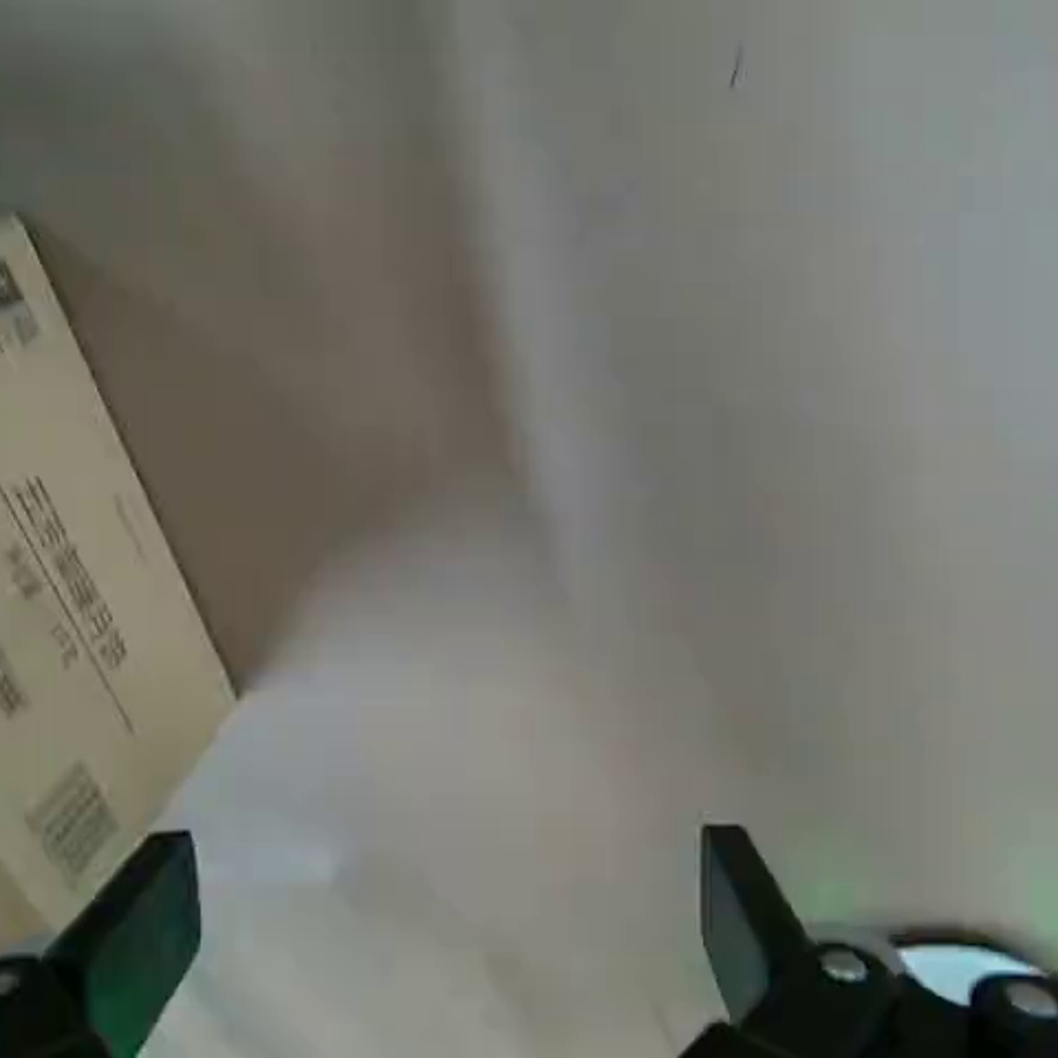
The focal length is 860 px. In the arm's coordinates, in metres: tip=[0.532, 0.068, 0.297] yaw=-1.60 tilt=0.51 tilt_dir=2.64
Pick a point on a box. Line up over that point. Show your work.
Box: at (31, 567)
Where the gripper would land: (639, 327)
Offset right in the image ~ -0.257 m
Offset up in the image ~ -0.093 m
Image right, in the arm's axes = (cos(yaw), sin(yaw)) = (cos(-1.60), sin(-1.60)) = (-0.029, -1.000)
Image up, in the arm's axes = (-sin(yaw), cos(yaw)) = (1.000, -0.029)
Move = offset right * image right + offset up * image up = -0.257 * (-0.029, -1.000) + (-0.093) * (1.000, -0.029) = (-0.086, 0.260) m
Target = tip + move = (0.532, 0.068) + (-0.086, 0.260) = (0.446, 0.328) m
Length of the move = sqrt((-0.086)**2 + 0.260**2) = 0.274 m
Lined up already (within 0.02 m)? 0.274 >= 0.02, so no
